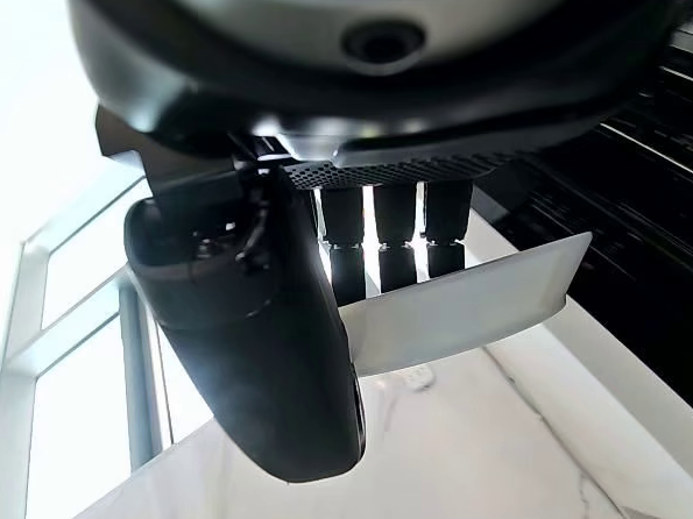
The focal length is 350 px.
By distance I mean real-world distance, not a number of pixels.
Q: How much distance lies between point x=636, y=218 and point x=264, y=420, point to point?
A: Close to 49.5 centimetres.
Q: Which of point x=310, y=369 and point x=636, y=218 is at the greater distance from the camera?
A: It would be point x=636, y=218.
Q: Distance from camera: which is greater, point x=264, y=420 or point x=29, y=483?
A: Probably point x=29, y=483.
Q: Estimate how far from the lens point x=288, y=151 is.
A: Roughly 6.3 centimetres.
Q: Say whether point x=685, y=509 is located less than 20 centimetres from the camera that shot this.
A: no
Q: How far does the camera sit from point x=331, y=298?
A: I'd say 7.8 centimetres.
